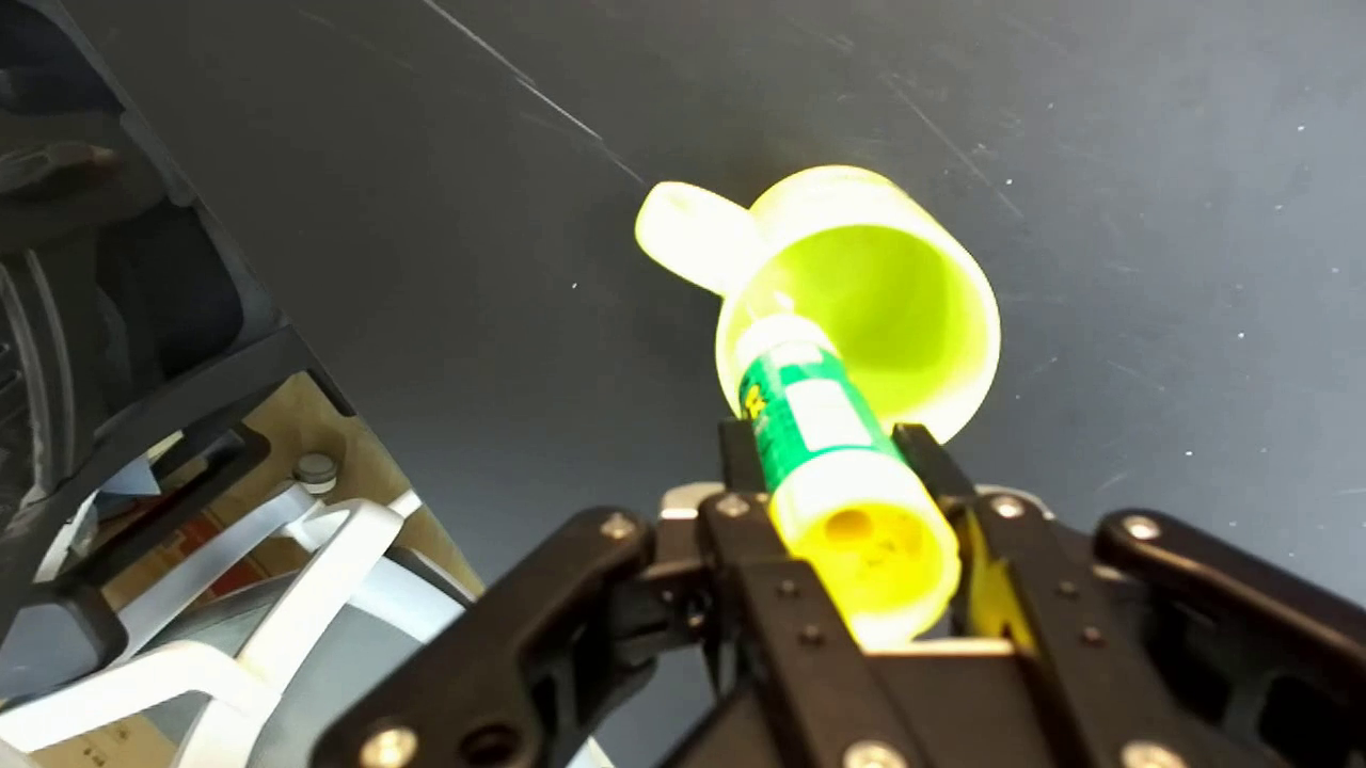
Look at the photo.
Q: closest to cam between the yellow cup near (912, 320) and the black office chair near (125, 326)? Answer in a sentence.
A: Comparing how far the yellow cup near (912, 320) and the black office chair near (125, 326) are from the camera, the nearer is the yellow cup.
